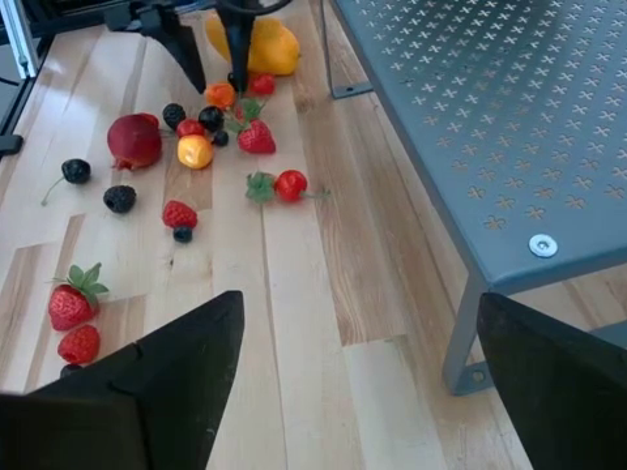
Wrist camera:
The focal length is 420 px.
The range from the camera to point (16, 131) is 0.478 meters.
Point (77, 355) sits 0.286 meters from the camera.
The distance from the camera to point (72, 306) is 0.300 meters.
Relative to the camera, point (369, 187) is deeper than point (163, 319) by 0.048 meters.
